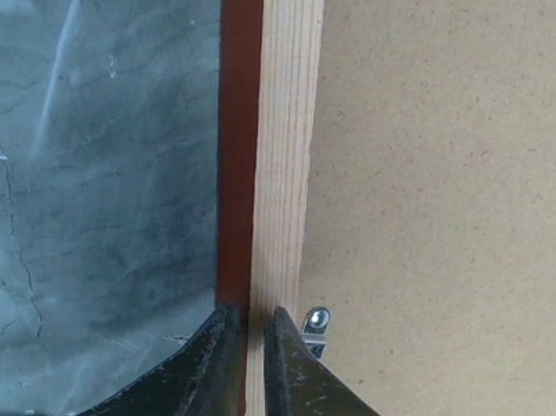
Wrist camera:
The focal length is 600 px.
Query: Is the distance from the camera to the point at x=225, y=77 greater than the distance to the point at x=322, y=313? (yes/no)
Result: no
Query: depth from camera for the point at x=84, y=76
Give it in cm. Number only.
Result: 12.5
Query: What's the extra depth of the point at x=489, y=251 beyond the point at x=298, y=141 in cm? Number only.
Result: 5.5
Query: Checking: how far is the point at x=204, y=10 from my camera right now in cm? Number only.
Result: 13.3
